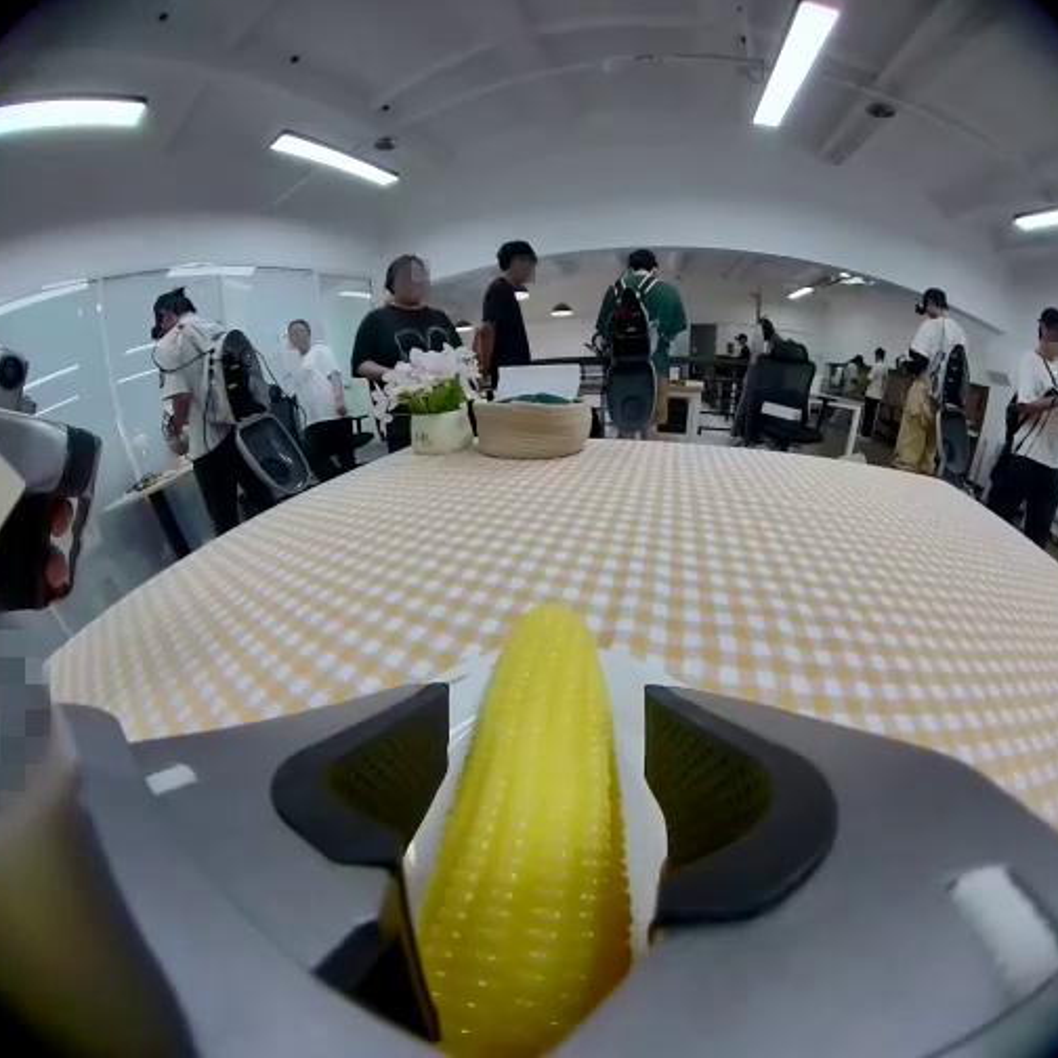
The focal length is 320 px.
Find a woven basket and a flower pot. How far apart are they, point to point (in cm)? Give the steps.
Woven basket: pixel (511, 429), depth: about 48.1 cm
Flower pot: pixel (435, 433), depth: about 56.0 cm
Difference in the image plane: about 15.2 cm
Depth difference = 56.0 - 48.1 = 7.9 cm
Straight-line distance = sqrt(difference in the image plane^2 + depth difference^2) = sqrt(15.2^2 + 7.9^2) = 17.1 cm
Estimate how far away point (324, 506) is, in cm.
38.2
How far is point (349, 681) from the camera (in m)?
0.148
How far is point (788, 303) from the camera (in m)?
3.690
